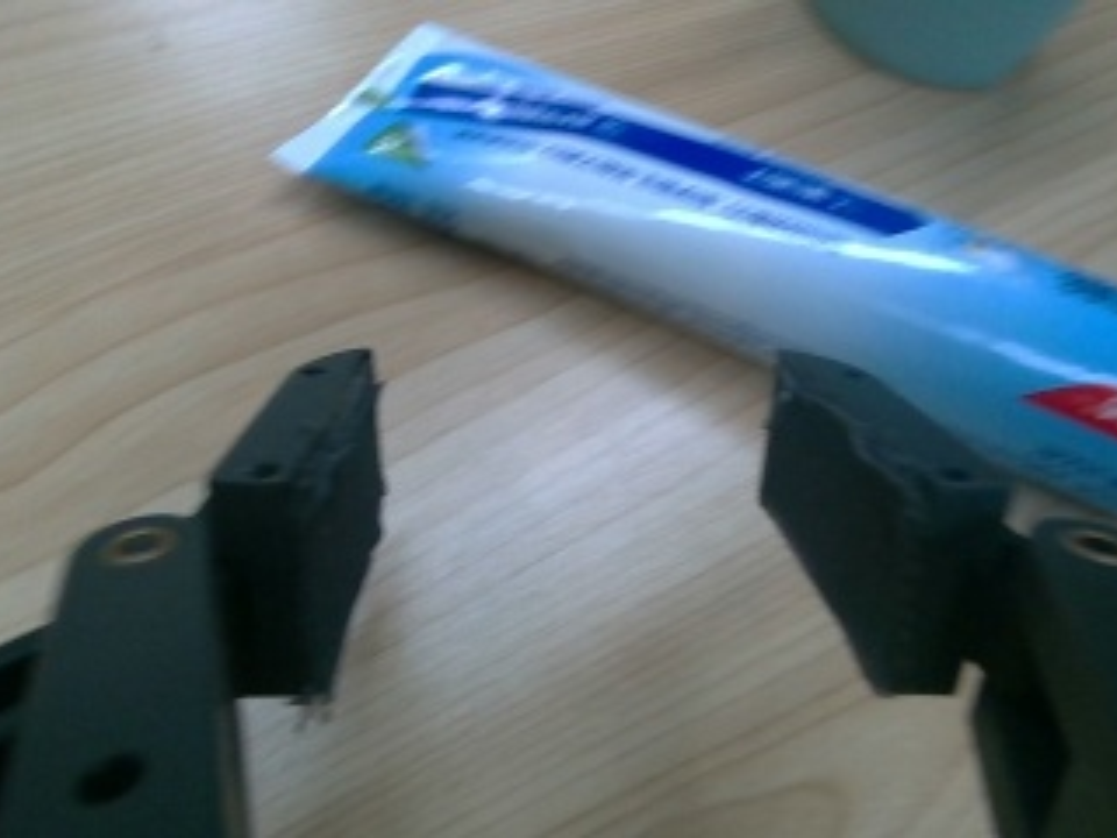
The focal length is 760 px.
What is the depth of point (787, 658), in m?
0.135
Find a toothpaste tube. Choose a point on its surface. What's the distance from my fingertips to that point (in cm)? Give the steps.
Where the fingertips would meet: pixel (595, 462), depth ≈ 11.2 cm
Toothpaste tube: pixel (1101, 389), depth ≈ 12.4 cm
Forward = object depth − fingertip depth = 12.4 − 11.2 = 1.2 cm
Right of the fingertips ≈ 8.5 cm
Down from the fingertips ≈ -1.1 cm
Straight-line distance = √(forward² + right² + down²) = √(1.2² + 8.5² + (-1.1)²) = 8.7 cm
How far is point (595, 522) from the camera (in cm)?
14.3
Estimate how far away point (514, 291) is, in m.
0.164
